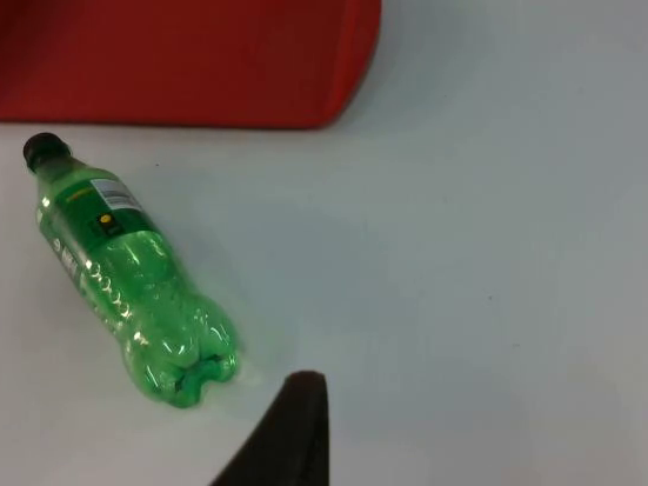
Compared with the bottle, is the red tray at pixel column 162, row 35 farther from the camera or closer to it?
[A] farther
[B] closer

A

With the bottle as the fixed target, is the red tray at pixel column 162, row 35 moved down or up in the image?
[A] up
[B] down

B

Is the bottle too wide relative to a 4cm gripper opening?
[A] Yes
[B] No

A

